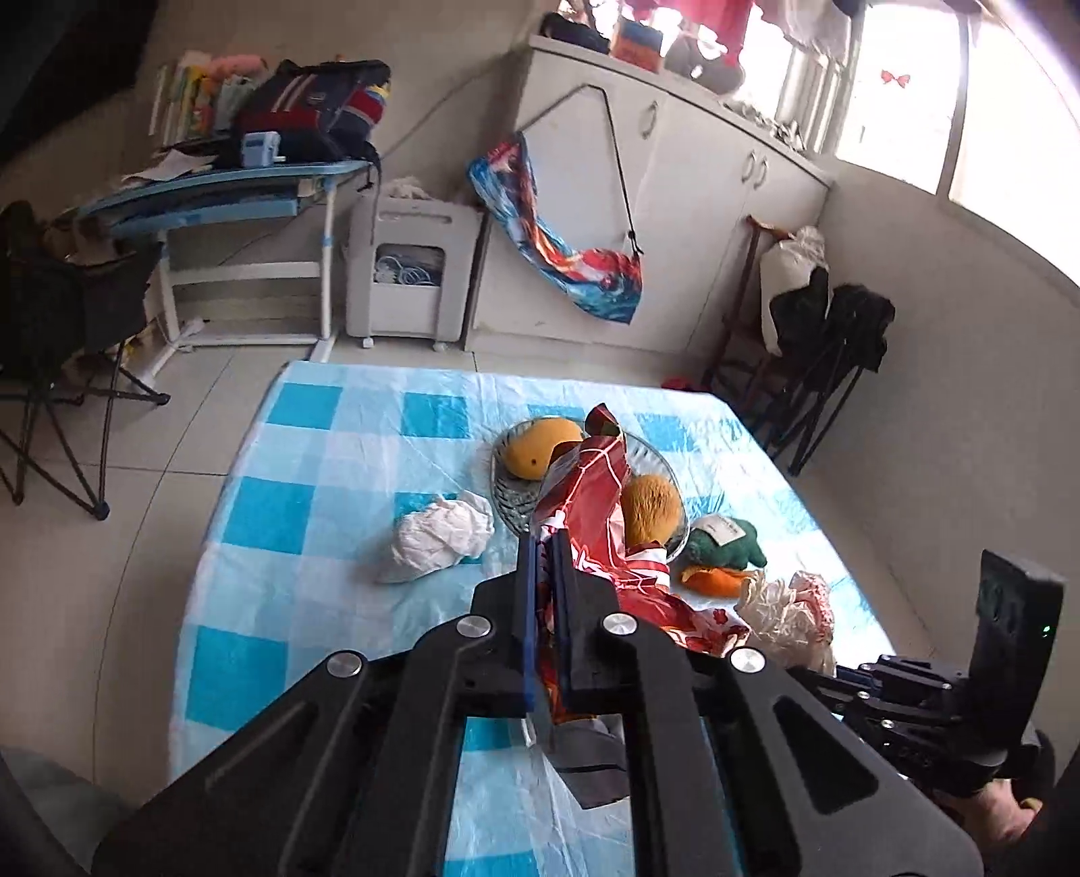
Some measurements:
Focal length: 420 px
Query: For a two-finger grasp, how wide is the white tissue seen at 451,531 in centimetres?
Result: 3.4 centimetres.
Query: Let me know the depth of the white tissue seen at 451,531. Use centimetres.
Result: 22.2 centimetres.
